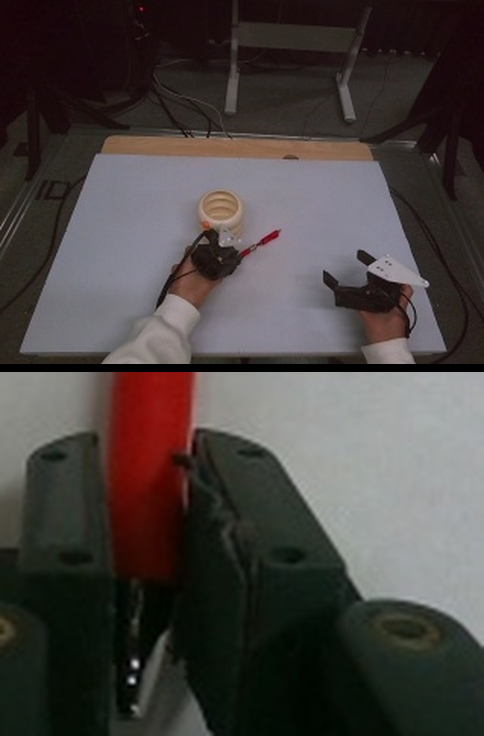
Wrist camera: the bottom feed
<question>nearer the camera? the spot at (129, 415) or the spot at (482, 685)</question>
<answer>spot at (482, 685)</answer>
<question>For this image, determine the depth of the red pen seen at (155, 385). Answer in mm.</question>
<answer>100</answer>
<question>I'm wondering how far the spot at (129, 415) is from the red pen seen at (155, 385). Answer in mm.</question>
<answer>5</answer>
<question>Which object lies further away from the lens, the spot at (99, 403) or the spot at (361, 651)?</question>
<answer>spot at (99, 403)</answer>
<question>Guess how far the spot at (275, 516) is from the lens. Answer in mm.</question>
<answer>83</answer>
<question>The spot at (279, 494) to the spot at (99, 403), how far? Answer in mm.</question>
<answer>47</answer>
